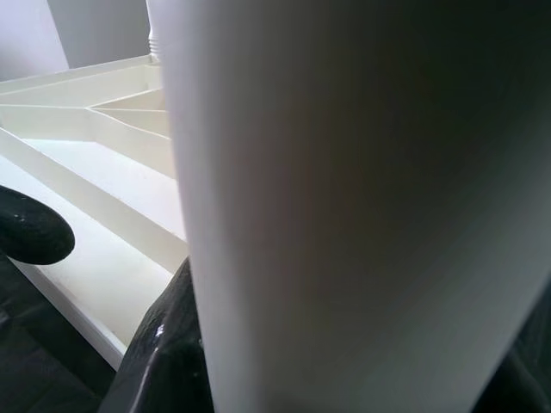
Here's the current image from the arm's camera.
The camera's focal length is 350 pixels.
In this image, which is closer: point (43, 253) or point (89, 144)?
=> point (43, 253)
How distant is point (498, 159) from point (251, 261)?
=> 40 mm
How much distance separates the camera from point (397, 54)?
=> 45 mm
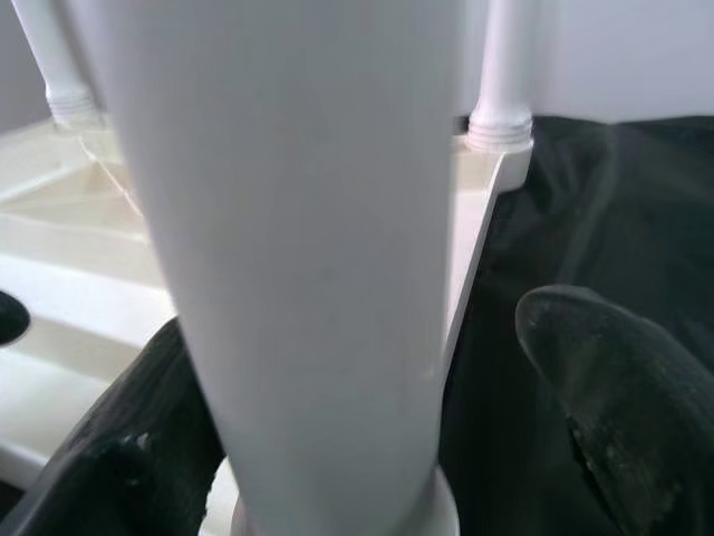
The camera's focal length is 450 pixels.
How distant is point (327, 504) from point (165, 347)?
=> 32 mm
How much distance separates the camera from point (659, 362)?
=> 64 mm
